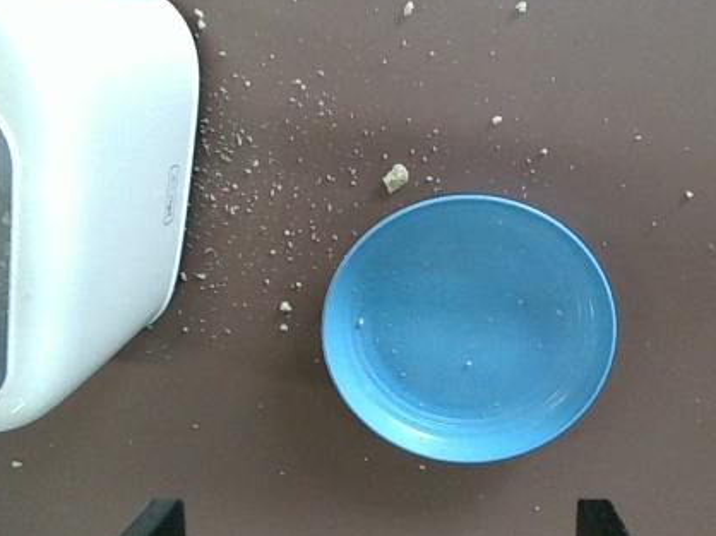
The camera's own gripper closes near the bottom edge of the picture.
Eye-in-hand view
Q: Say which of the boxy white toaster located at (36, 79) and the blue plate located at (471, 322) is closer to the gripper's fingertips.
A: The boxy white toaster.
